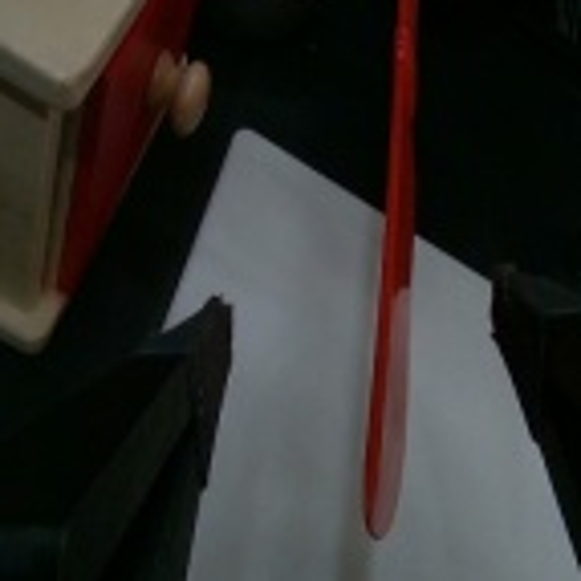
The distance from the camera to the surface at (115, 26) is 7.2 inches.
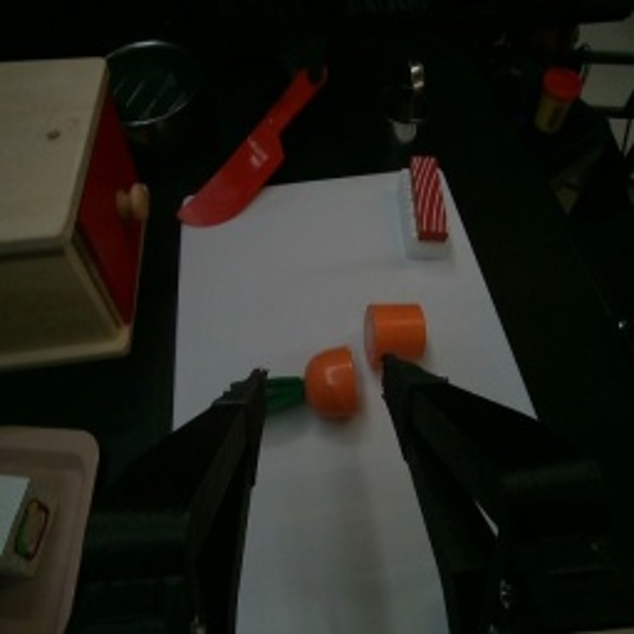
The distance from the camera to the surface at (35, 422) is 11.2 inches.
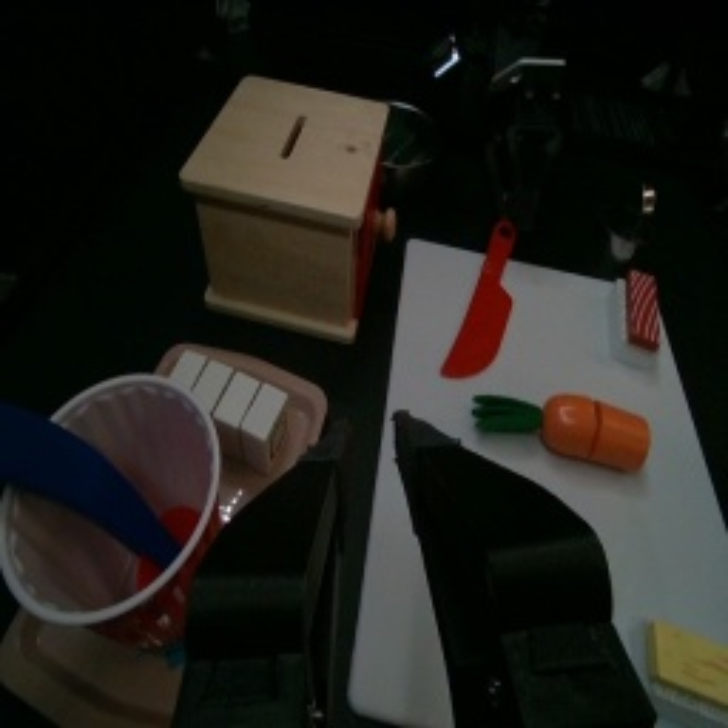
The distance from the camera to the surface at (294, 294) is 15.6 inches.
